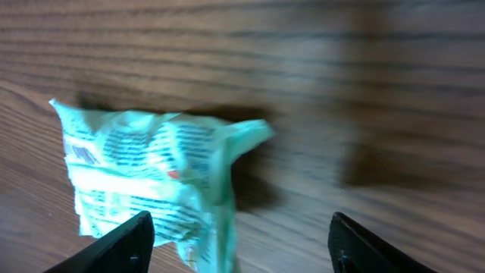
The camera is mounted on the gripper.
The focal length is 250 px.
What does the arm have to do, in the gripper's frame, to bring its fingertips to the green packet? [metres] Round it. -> left: 0.04 metres, up: 0.02 metres, forward: 0.02 metres
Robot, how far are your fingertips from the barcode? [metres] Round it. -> around 0.10 metres
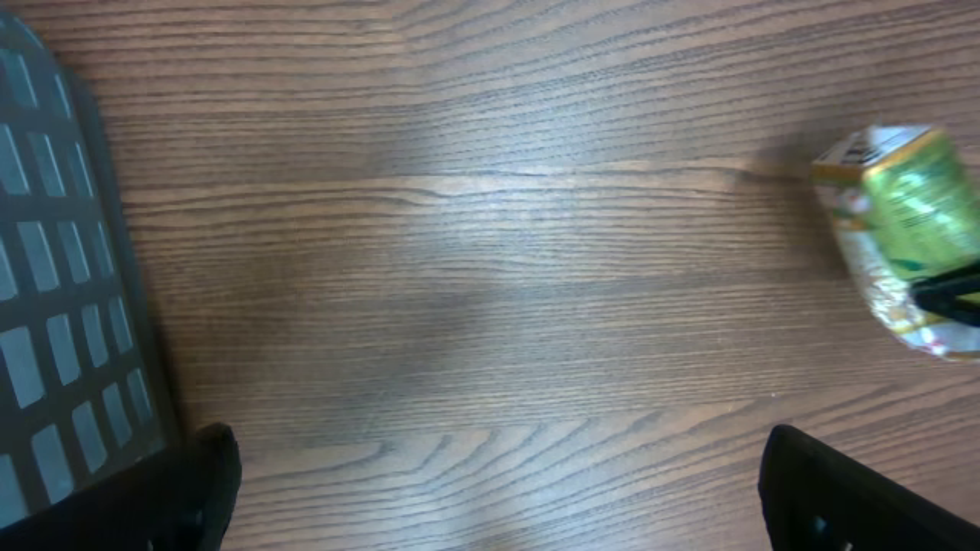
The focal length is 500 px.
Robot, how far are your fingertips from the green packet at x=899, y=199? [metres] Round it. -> around 0.27 metres
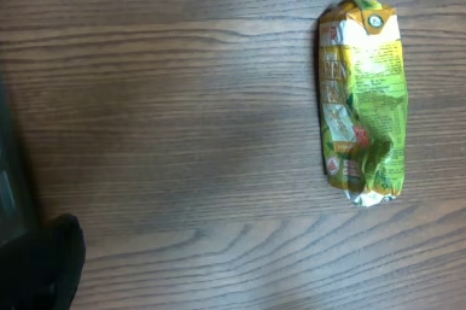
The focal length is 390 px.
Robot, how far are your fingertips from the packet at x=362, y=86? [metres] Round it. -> around 0.18 metres
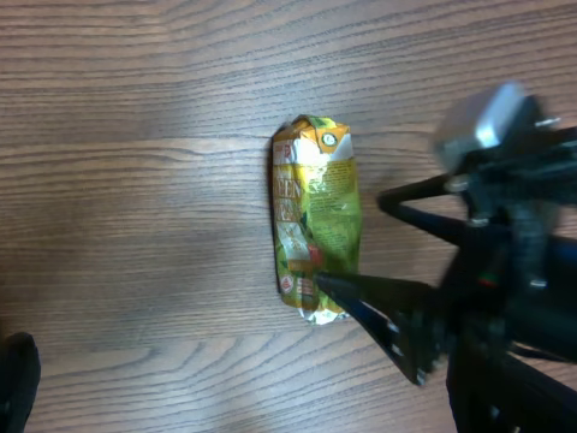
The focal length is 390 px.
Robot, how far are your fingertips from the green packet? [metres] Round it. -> around 0.18 metres
